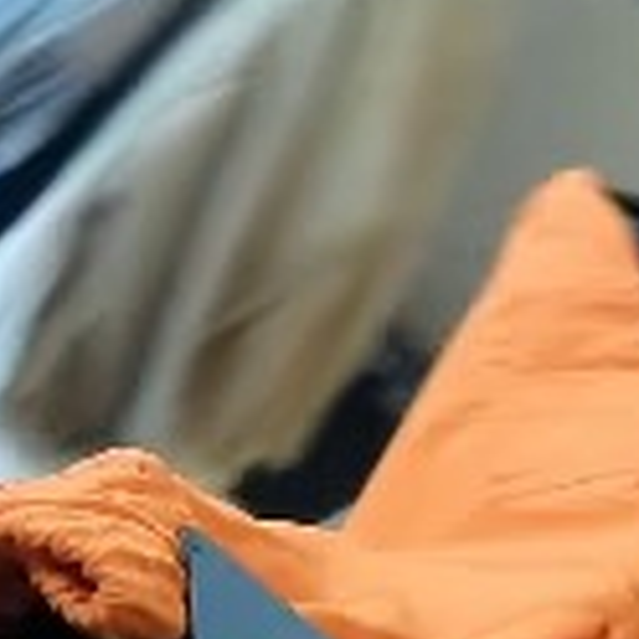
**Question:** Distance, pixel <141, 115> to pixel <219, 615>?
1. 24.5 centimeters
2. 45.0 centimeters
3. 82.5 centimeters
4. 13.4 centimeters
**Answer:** 3

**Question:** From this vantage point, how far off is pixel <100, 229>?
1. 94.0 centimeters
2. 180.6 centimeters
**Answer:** 1

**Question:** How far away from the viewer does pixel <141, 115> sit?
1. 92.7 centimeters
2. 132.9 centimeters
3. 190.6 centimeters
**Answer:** 1

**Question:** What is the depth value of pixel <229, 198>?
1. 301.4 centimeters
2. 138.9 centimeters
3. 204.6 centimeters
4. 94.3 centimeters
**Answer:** 4

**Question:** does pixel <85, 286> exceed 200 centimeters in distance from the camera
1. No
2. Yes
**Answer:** 1

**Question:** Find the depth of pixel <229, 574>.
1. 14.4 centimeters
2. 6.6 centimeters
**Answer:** 1

